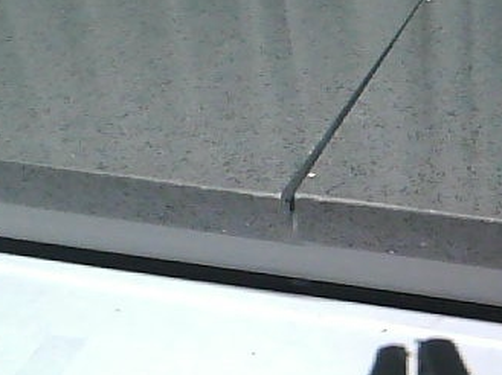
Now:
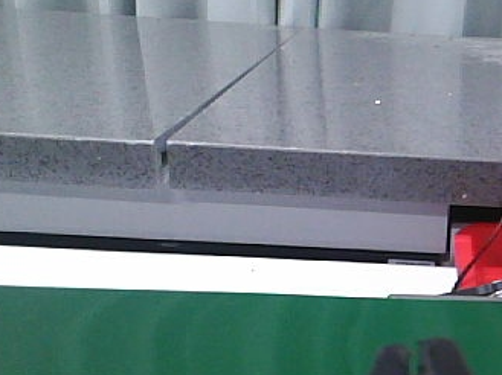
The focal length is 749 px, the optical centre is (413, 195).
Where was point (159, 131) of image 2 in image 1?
[287, 176]
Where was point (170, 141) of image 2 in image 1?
[298, 193]
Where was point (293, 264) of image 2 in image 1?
[428, 322]
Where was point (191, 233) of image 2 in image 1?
[321, 276]
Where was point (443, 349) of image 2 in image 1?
on the gripper
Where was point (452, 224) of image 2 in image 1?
out of view
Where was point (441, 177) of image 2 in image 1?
out of view
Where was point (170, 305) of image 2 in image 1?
out of view
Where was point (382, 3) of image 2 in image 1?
out of view
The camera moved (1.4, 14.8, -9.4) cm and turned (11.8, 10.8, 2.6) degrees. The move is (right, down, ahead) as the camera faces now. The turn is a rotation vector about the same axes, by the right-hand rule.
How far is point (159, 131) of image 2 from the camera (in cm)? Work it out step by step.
Match in image 1: (287, 176)
Lens distortion: small
Without the rotation = (287, 176) rotated by (-11.8, -10.8, -2.6) degrees = (134, 345)
Disparity in y = 345 - 131 = 214 px
Pixels from centre = 345 - 195 = 150 px
Depth = (focal length × move down - pixels from centre × move ahead) / disparity = (749 × 14.8 - 150 × (-9.4)) / 214 = (11085.2 - (-1410)) / 214 = 12495.2 / 214 = 58.4 cm
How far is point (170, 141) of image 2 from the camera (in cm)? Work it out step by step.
Match in image 1: (298, 193)
Lens distortion: small
Without the rotation = (298, 193) rotated by (-11.8, -10.8, -2.6) degrees = (146, 363)
Disparity in y = 363 - 141 = 222 px
Pixels from centre = 363 - 195 = 168 px
Depth = (focal length × move down - pixels from centre × move ahead) / disparity = (749 × 14.8 - 168 × (-9.4)) / 222 = (11085.2 - (-1579.2)) / 222 = 12664.4 / 222 = 57.0 cm
